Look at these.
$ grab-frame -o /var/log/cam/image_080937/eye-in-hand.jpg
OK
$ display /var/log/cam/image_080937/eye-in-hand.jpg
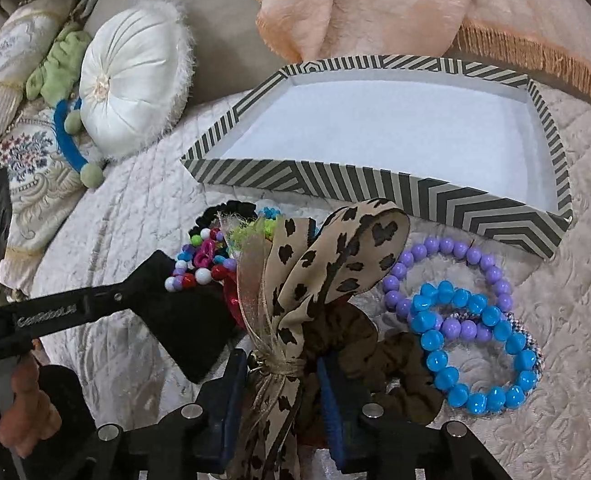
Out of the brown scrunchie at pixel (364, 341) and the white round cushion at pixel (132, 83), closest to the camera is the brown scrunchie.
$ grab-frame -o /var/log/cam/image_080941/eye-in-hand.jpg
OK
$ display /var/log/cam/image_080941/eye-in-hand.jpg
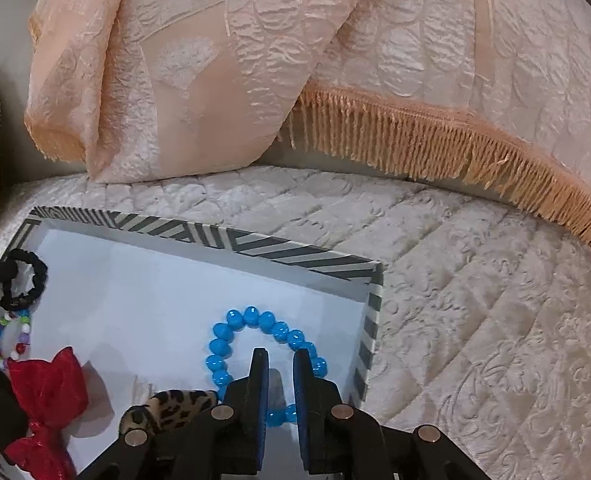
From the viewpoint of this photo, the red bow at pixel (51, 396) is 9.8 centimeters away.
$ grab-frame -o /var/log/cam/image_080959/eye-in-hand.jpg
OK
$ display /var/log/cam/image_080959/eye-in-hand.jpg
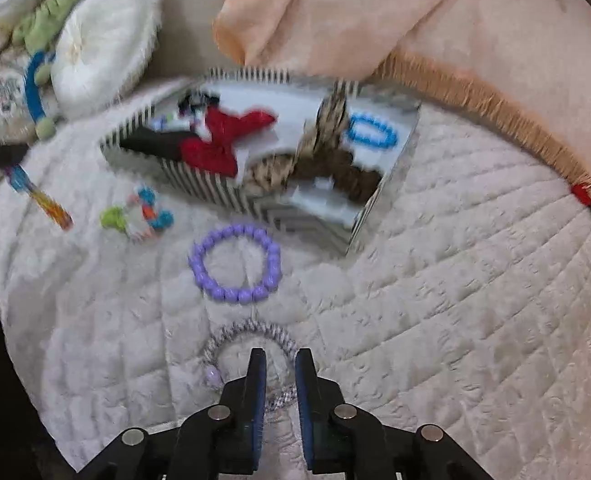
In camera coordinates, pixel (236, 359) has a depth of 15.4 centimeters.
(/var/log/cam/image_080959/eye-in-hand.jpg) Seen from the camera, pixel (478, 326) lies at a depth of 16.1 centimeters.
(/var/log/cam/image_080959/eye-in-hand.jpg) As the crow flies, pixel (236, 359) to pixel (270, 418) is 4.2 centimeters.
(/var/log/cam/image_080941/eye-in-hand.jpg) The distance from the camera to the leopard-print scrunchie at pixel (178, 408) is 8.3 centimeters.
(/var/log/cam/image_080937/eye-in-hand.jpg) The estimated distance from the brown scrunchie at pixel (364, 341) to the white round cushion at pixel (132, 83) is 57.4 centimeters.
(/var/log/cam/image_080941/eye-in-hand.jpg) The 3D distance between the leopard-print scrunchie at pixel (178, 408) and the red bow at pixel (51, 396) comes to 10.6 centimeters.
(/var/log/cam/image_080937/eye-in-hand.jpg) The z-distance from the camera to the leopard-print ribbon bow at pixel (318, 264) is 9.8 centimeters.
